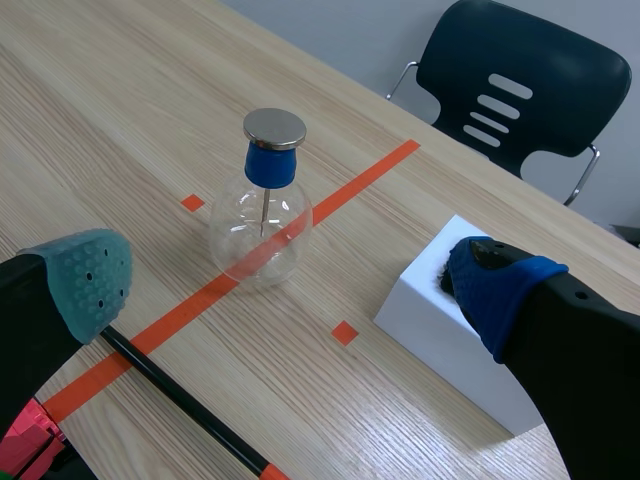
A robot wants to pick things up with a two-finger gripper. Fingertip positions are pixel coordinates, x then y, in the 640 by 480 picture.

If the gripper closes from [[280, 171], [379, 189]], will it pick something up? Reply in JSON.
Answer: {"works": false, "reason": "finger_hits_object"}

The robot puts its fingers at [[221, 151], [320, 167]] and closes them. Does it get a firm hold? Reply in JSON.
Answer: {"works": true}

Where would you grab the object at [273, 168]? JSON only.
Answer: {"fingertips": [[228, 151], [313, 163]]}

